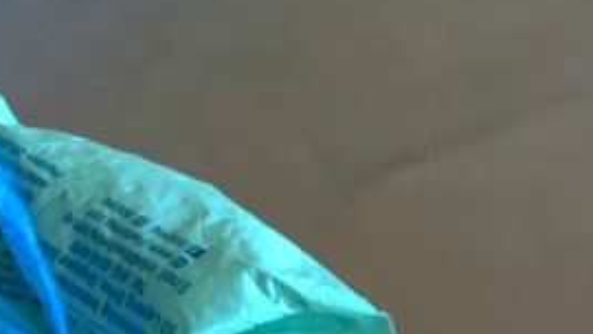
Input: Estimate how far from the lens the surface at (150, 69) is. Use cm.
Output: 20.9
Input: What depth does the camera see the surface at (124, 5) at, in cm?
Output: 20.1
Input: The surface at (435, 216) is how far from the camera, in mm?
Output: 244
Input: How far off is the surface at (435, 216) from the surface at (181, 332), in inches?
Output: 7.0
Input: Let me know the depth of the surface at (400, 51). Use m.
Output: 0.221
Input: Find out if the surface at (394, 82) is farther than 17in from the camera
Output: Nope.
